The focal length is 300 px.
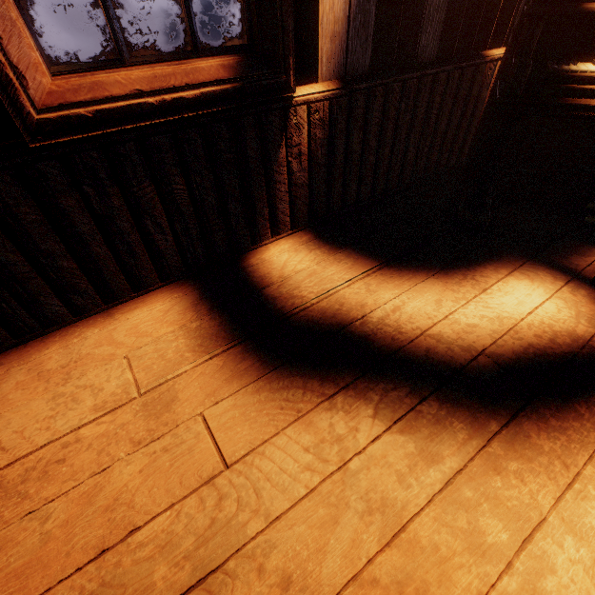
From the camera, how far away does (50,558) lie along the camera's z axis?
0.95 meters

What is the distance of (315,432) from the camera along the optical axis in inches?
47.1

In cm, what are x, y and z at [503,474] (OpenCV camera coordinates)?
(72, 62, 108)

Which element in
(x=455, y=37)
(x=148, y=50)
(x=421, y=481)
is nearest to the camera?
(x=421, y=481)

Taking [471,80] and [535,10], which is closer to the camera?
[535,10]

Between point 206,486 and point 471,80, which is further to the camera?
point 471,80

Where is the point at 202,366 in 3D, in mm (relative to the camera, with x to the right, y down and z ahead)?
(-450, 323, 1431)

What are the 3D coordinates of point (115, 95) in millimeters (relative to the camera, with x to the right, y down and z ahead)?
(-710, -788, 1187)

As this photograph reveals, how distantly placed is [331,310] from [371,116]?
1339 millimetres

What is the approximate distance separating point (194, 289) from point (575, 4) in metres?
2.51

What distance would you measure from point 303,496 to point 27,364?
1445 mm

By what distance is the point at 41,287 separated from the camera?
146 cm

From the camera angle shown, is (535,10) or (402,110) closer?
(535,10)

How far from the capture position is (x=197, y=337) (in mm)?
1548

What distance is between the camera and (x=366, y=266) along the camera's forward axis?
1895 mm

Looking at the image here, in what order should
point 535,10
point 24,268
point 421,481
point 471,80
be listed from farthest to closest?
point 471,80, point 535,10, point 24,268, point 421,481

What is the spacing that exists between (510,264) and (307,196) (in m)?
1.35

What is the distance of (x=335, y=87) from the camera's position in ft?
5.73

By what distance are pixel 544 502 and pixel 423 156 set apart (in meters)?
2.41

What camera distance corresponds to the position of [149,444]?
118 centimetres

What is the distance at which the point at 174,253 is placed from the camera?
5.76 feet

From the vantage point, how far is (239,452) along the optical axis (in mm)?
1152

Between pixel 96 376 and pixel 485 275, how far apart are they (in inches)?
84.8
